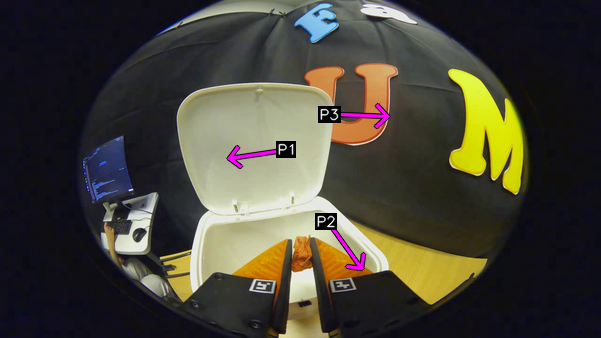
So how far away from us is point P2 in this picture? Approximately 8.4cm.
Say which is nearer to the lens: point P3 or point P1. Point P1.
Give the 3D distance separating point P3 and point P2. Approximately 39.2cm.
